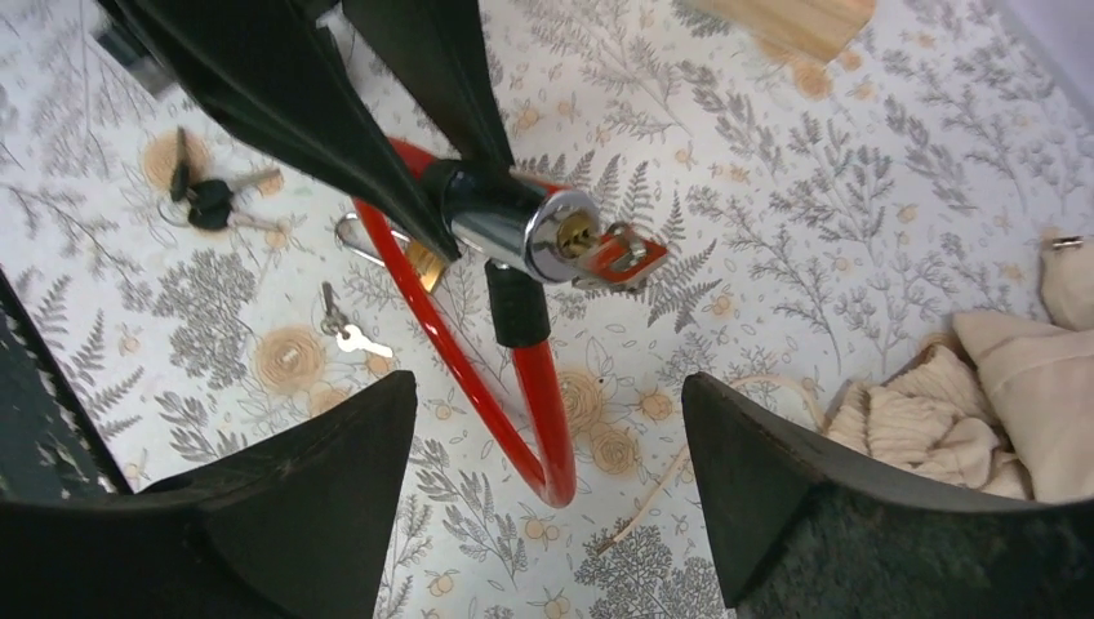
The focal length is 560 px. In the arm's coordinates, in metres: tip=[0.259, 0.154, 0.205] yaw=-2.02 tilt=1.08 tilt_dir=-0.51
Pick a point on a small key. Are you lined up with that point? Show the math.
Small key: at (355, 342)
Spot straight below the gripper: (540, 391)
Gap right in the picture ~ -0.100 m
Gap up in the picture ~ 0.041 m
Picture right, in the arm's axes = (cos(yaw), sin(yaw)) = (cos(-2.02), sin(-2.02)) = (-0.434, -0.901)
Picture up, in the arm's axes = (-sin(yaw), cos(yaw)) = (0.901, -0.434)
Move = gap right * picture right + gap up * picture up = -0.100 * (-0.434, -0.901) + 0.041 * (0.901, -0.434) = (0.080, 0.072) m
New position = tip + move = (0.259, 0.154) + (0.080, 0.072) = (0.339, 0.226) m
Distance to move = sqrt(0.080**2 + 0.072**2) = 0.108 m
Lined up (within 0.02 m)? 0.108 >= 0.02, so no
